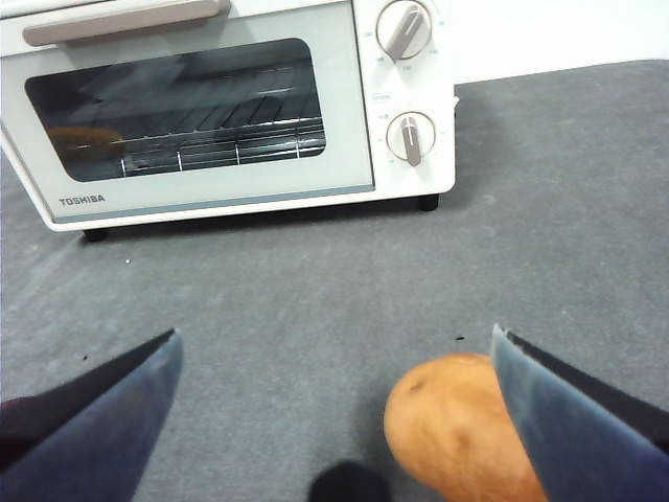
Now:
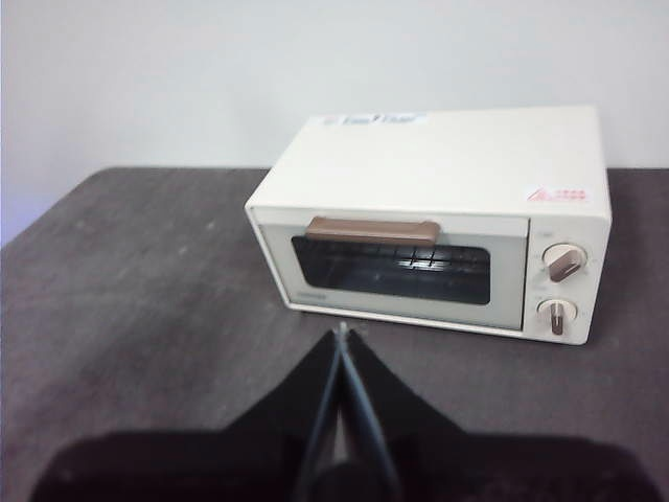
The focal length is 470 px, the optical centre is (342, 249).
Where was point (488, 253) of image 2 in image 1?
[308, 47]
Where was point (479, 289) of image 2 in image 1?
[309, 127]
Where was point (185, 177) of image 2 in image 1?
out of view
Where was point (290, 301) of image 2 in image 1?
[53, 220]
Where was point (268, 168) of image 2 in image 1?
hidden
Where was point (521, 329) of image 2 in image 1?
[373, 186]
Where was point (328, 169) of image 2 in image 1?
out of view
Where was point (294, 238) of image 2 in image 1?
[29, 83]
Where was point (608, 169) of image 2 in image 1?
[455, 85]
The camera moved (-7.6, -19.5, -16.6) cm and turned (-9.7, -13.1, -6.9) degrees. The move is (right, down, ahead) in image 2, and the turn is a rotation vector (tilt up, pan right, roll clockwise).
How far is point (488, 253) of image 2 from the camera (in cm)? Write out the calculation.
Match in image 1: (308, 47)
Lens distortion: small
Corrected for the turn = (308, 47) rotated by (9.7, 13.1, 6.9) degrees = (451, -56)
Parallax in y = -56 - 253 = -309 px
Pixels from centre = -56 - 249 = -305 px
Depth = (focal length * move down - pixels from centre * move ahead) / parallax = (470 * (-19.5) - (-305) * (-16.6)) / (-309) = (-9165 - 5063) / (-309) = -14228 / (-309) = 46.0 cm
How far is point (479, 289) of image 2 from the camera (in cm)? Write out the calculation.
Match in image 1: (309, 127)
Lens distortion: small
Corrected for the turn = (309, 127) rotated by (9.7, 13.1, 6.9) degrees = (440, 38)
Parallax in y = 38 - 289 = -251 px
Pixels from centre = 38 - 249 = -211 px
Depth = (focal length * move down - pixels from centre * move ahead) / parallax = (470 * (-19.5) - (-211) * (-16.6)) / (-251) = (-9165 - 3502.6) / (-251) = -12667.6 / (-251) = 50.5 cm
